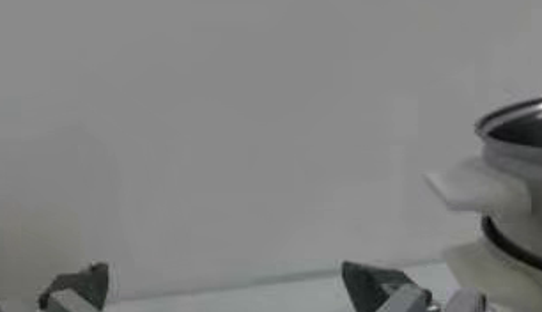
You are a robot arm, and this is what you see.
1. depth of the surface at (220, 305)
roughly 72.7 cm
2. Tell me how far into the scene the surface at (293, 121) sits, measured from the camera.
roughly 76.0 cm
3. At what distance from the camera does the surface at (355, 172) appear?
roughly 77.0 cm
